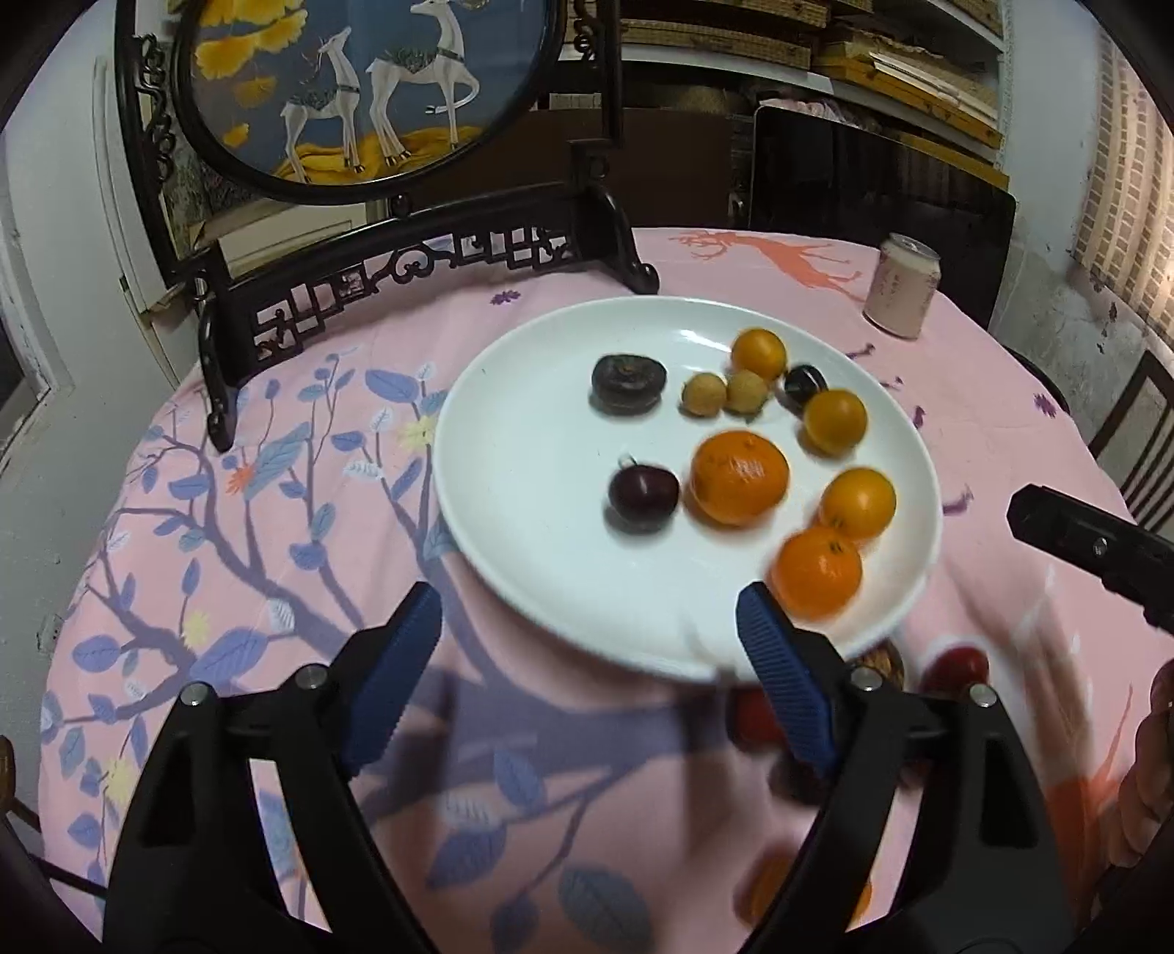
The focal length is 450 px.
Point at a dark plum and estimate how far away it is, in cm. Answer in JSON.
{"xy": [642, 495], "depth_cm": 18.3}
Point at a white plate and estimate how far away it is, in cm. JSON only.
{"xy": [529, 529], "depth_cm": 19.6}
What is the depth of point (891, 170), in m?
0.79
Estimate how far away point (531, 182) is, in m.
0.91
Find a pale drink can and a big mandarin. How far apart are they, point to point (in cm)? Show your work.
Pale drink can: at (900, 295), depth ≈ 31.8 cm
Big mandarin: at (737, 478), depth ≈ 18.0 cm
Difference across the image ≈ 27.6 cm
Depth difference = 31.8 − 18.0 = 13.8 cm
Total distance = √(difference across the image² + depth difference²) = √(27.6² + 13.8²) = 30.9 cm
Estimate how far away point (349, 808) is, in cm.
4.4
